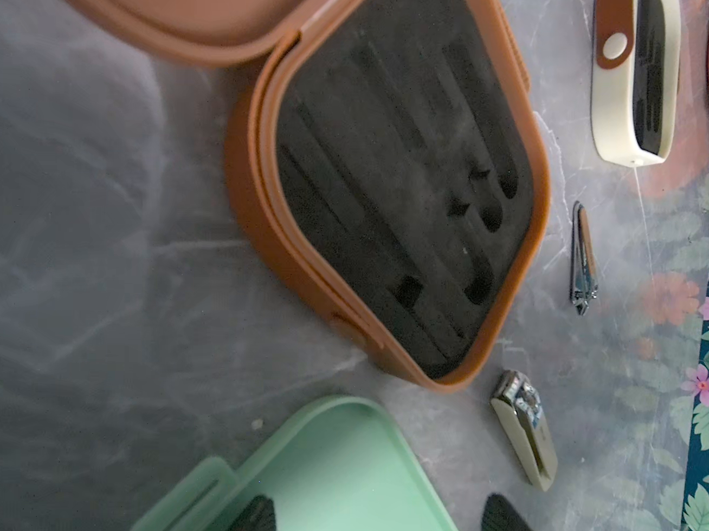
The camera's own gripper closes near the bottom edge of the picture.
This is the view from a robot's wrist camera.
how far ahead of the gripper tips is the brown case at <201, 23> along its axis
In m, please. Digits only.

0.018

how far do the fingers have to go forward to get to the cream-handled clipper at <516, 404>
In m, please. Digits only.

0.068

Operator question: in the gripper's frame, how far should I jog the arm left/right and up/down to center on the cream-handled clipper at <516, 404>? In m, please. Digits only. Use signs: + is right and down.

+0.060, +0.024

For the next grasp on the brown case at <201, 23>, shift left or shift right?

left

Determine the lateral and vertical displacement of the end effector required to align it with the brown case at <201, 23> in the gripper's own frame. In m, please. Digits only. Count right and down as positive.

-0.033, -0.102

